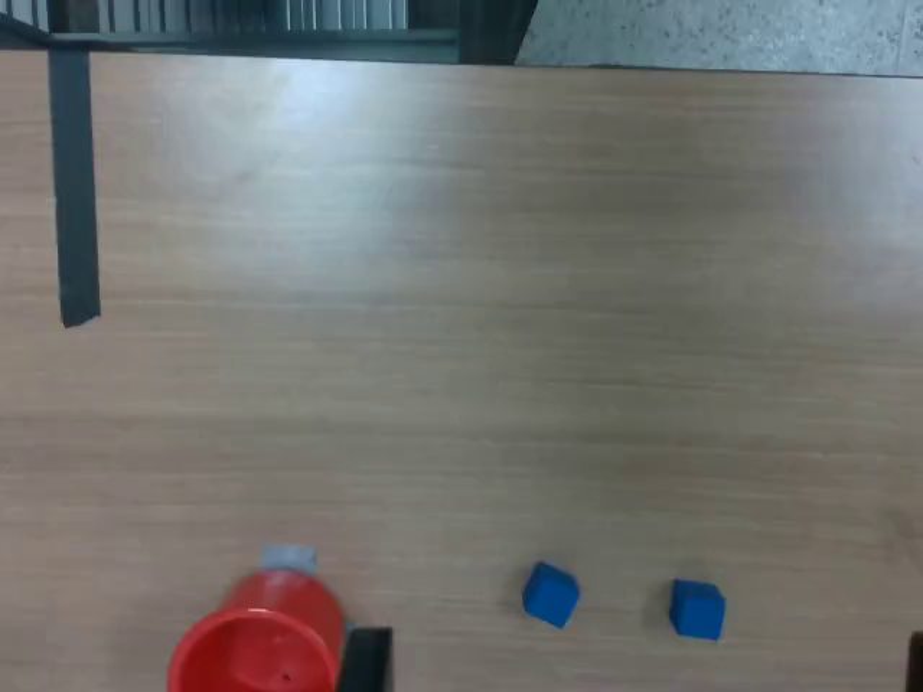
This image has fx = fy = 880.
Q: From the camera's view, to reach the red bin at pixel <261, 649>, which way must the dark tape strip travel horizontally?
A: right
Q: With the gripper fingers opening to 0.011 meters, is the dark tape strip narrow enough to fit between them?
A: No.
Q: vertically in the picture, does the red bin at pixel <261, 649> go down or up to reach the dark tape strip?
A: up
